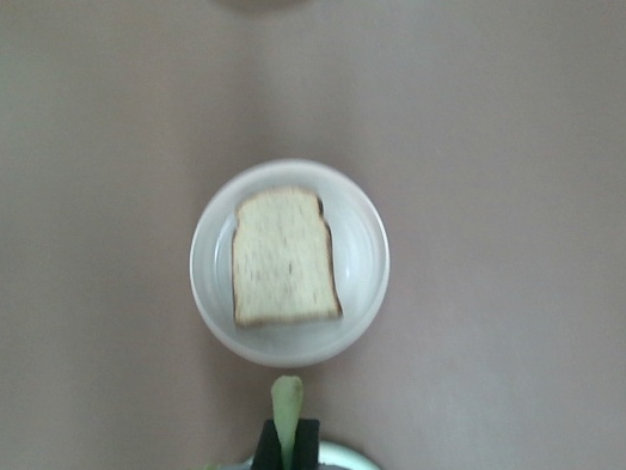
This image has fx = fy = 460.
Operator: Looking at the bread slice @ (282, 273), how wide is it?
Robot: The width across the bread slice @ (282, 273) works out to 10.1 cm.
